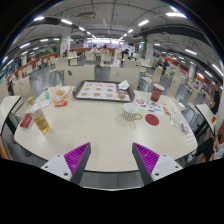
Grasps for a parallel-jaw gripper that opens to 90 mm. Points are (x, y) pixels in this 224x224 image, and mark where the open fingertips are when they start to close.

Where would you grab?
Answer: [[121, 110], [137, 115]]

